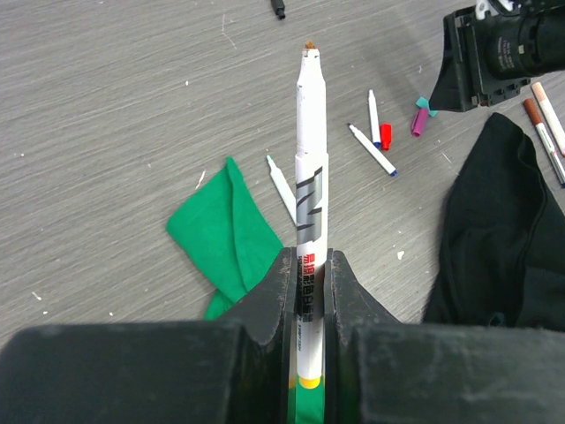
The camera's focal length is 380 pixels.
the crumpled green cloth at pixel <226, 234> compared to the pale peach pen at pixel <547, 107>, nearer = The crumpled green cloth
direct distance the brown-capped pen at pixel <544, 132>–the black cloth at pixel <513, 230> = 177 millimeters
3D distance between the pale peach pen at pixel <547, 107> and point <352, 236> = 373 millimeters
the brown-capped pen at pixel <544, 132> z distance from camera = 514 millimeters
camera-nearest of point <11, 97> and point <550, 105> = Point <11, 97>
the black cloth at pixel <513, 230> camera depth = 446 millimeters
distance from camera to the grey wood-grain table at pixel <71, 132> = 417 millimeters
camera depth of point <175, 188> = 416 millimeters
